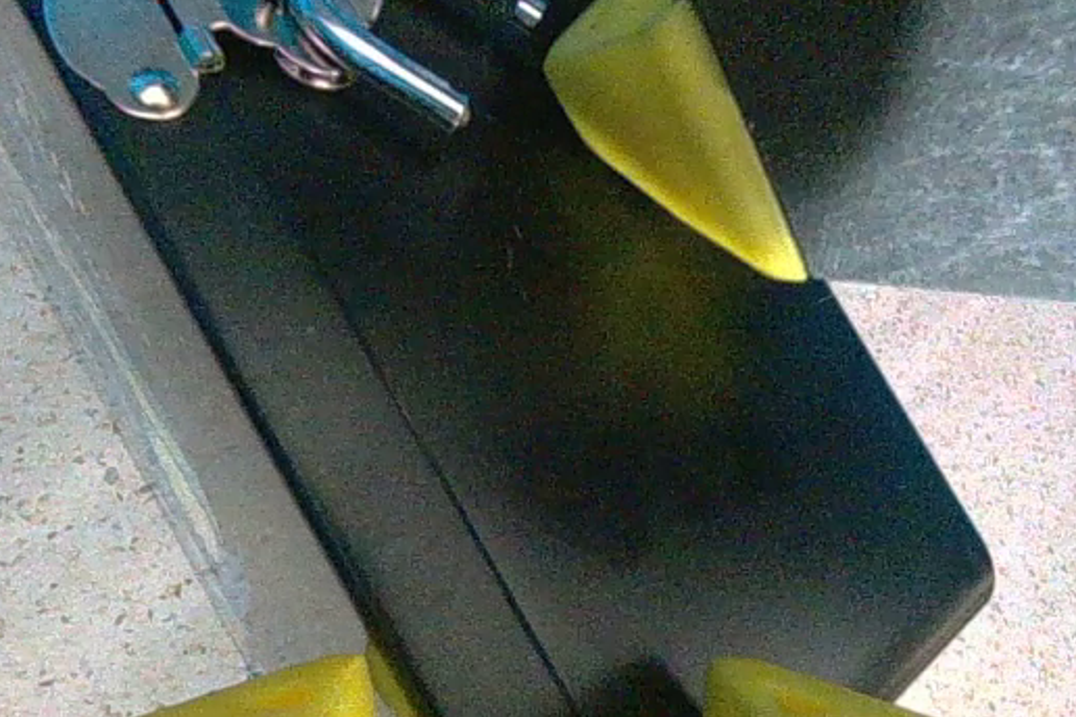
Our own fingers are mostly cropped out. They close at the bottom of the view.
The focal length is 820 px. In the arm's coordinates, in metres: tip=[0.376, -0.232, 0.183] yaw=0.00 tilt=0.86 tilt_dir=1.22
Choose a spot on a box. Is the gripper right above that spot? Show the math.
Box: at (691, 426)
Where the gripper would land: (534, 701)
Error right in the picture ≈ 0.018 m
Error up in the picture ≈ 0.033 m
Picture right, in the arm's axes = (cos(yaw), sin(yaw)) = (cos(0.00), sin(0.00)) = (1.000, 0.000)
Picture up, in the arm's axes = (-sin(yaw), cos(yaw)) = (0.000, 1.000)
Move = error right * picture right + error up * picture up = 0.018 * (1.000, 0.000) + 0.033 * (0.000, 1.000) = (0.018, 0.033) m
New position = tip + move = (0.376, -0.232) + (0.018, 0.033) = (0.394, -0.199) m
Length of the move = sqrt(0.018^2 + 0.033^2) = 0.038 m
Lined up (within 0.02 m)? 0.038 >= 0.02, so no
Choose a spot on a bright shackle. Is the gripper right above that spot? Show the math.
Bright shackle: at (403, 34)
Where the gripper would land: (534, 701)
Error right in the picture ≈ -0.022 m
Error up in the picture ≈ 0.081 m
Picture right, in the arm's axes = (cos(yaw), sin(yaw)) = (cos(0.00), sin(0.00)) = (1.000, 0.000)
Picture up, in the arm's axes = (-sin(yaw), cos(yaw)) = (0.000, 1.000)
Move = error right * picture right + error up * picture up = -0.022 * (1.000, 0.000) + 0.081 * (0.000, 1.000) = (-0.022, 0.081) m
New position = tip + move = (0.376, -0.232) + (-0.022, 0.081) = (0.354, -0.151) m
Length of the move = sqrt((-0.022)^2 + 0.081^2) = 0.084 m
Lined up (within 0.02 m)? 0.084 >= 0.02, so no
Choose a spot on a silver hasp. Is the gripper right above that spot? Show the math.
Silver hasp: at (117, 21)
Where the gripper would land: (534, 701)
Error right in the picture ≈ -0.054 m
Error up in the picture ≈ 0.071 m
Picture right, in the arm's axes = (cos(yaw), sin(yaw)) = (cos(0.00), sin(0.00)) = (1.000, 0.000)
Picture up, in the arm's axes = (-sin(yaw), cos(yaw)) = (0.000, 1.000)
Move = error right * picture right + error up * picture up = -0.054 * (1.000, 0.000) + 0.071 * (0.000, 1.000) = (-0.054, 0.071) m
New position = tip + move = (0.376, -0.232) + (-0.054, 0.071) = (0.322, -0.161) m
Length of the move = sqrt((-0.054)^2 + 0.071^2) = 0.089 m
Lined up (within 0.02 m)? 0.089 >= 0.02, so no
